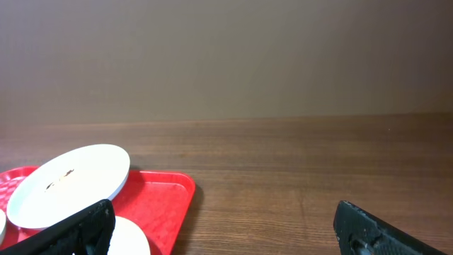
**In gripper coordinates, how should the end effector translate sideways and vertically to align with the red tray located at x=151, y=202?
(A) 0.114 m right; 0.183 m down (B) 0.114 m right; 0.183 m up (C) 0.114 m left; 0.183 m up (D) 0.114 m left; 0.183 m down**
(D)

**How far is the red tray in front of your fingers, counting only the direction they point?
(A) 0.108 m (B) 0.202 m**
(B)

